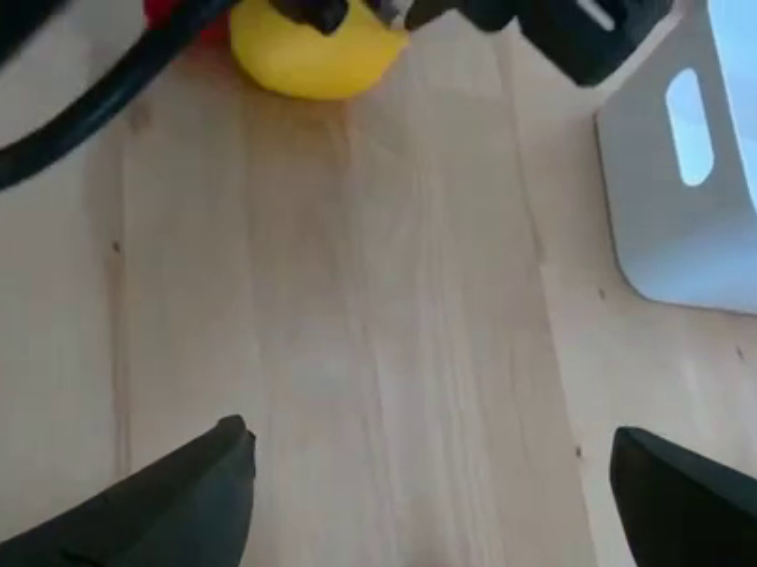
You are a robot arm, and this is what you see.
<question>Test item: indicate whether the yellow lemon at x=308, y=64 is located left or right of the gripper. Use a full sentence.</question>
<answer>With respect to the fingers, the yellow lemon at x=308, y=64 is located on the left.</answer>
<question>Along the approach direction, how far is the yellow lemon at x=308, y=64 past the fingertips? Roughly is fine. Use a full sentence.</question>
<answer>The forward distance from the fingertips along the tool axis to the yellow lemon at x=308, y=64 is 17 centimetres.</answer>
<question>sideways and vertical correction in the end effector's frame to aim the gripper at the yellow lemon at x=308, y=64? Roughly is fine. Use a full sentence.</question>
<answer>To center the yellow lemon at x=308, y=64 on the tool axis, the gripper moves 4 centimetres left and 7 centimetres up.</answer>
